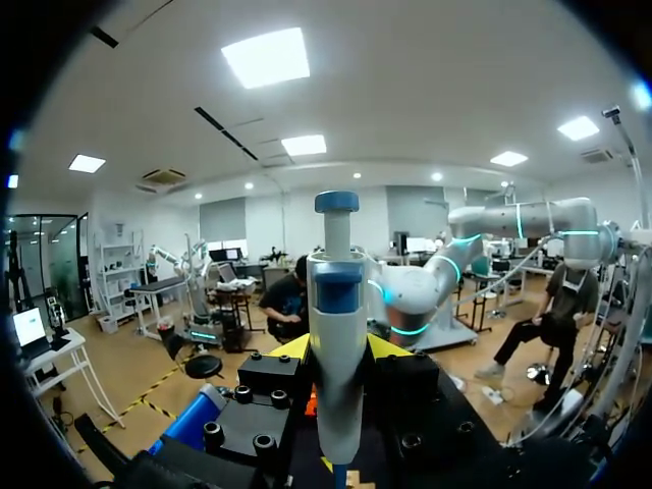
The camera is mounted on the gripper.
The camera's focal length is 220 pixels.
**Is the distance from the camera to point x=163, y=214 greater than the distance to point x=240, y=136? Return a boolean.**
true

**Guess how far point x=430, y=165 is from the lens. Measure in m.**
3.63 meters

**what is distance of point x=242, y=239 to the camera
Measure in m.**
5.40 meters

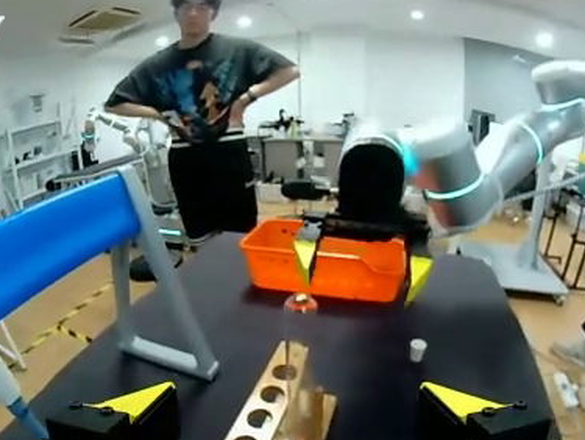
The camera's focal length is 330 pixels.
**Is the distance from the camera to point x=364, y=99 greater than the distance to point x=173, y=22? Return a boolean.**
true

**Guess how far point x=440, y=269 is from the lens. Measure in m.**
0.66 meters

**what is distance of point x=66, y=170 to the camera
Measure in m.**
4.07 meters

